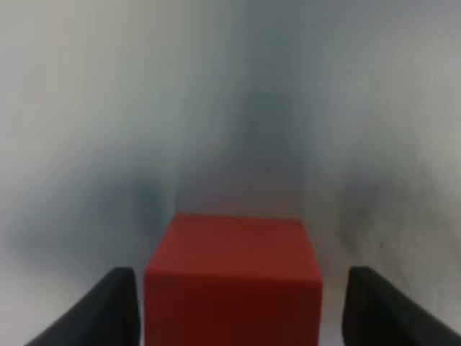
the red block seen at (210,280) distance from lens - 0.103 metres.
